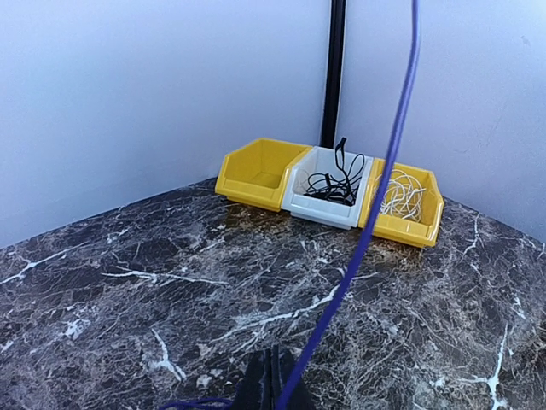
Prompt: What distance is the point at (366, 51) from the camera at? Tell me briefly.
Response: It's roughly 69.5 cm from the lens.

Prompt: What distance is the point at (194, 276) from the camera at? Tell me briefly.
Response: It's roughly 34.9 cm from the lens.

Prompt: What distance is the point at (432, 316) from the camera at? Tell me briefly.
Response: It's roughly 29.1 cm from the lens.

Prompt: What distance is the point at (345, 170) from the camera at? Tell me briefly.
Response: It's roughly 54.5 cm from the lens.

